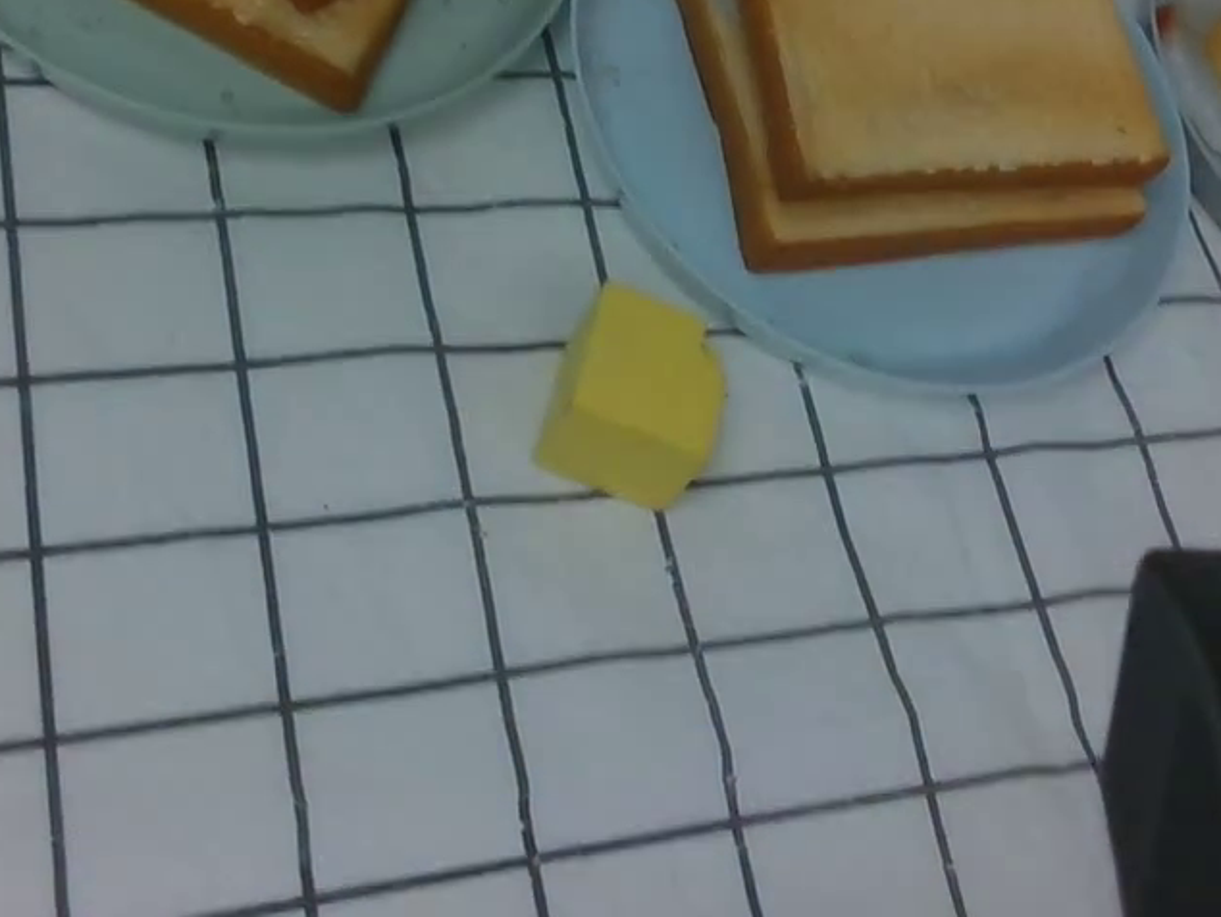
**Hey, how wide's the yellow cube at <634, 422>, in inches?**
1.6 in

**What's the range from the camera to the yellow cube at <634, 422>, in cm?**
39.3 cm

